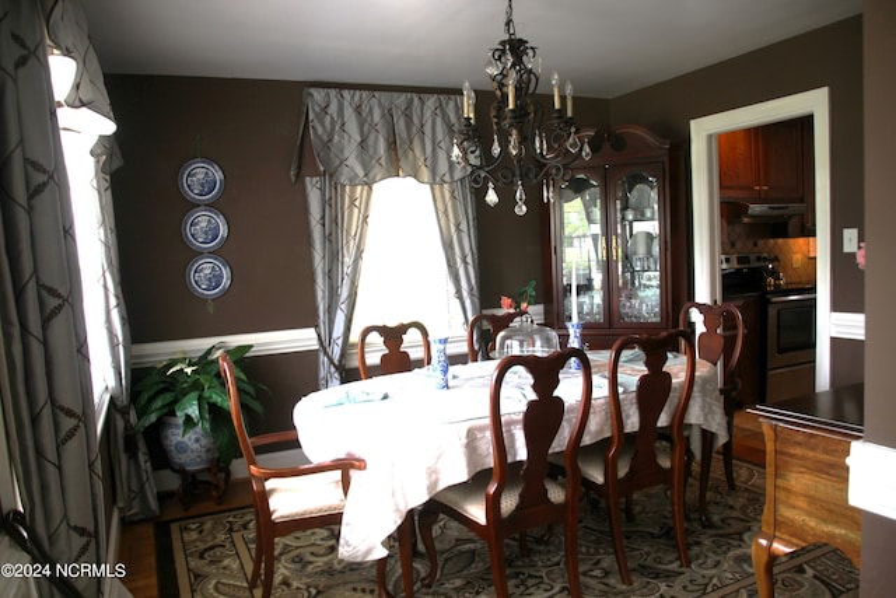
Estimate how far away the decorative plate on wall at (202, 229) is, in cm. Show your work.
Edge pixels: (181, 229), (229, 229)
True size ≈ 28.6 cm
Apparent size = 229 − 181 = 48 px
Focal length ≈ 640 px
Depth = focal length × true size / apparent size = 640 × 28.6 / 48 = 381.3 cm
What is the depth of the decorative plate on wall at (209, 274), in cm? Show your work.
Edge pixels: (186, 277), (232, 277)
True size ≈ 28.1 cm
Apparent size = 232 − 186 = 46 px
Depth = focal length × true size / apparent size = 640 × 28.1 / 46 = 391.0 cm
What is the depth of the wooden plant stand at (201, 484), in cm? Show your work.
Edge pixels: (176, 491), (228, 484)
True size ≈ 29.6 cm
Apparent size = √((228 − 176)² + (491 − 484)²) = 52 px
Depth = focal length × true size / apparent size = 640 × 29.6 / 52 = 364.3 cm
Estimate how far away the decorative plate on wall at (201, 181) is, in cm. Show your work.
Edge pixels: (178, 181), (224, 181)
True size ≈ 27.7 cm
Apparent size = 224 − 178 = 46 px
Depth = focal length × true size / apparent size = 640 × 27.7 / 46 = 385.4 cm
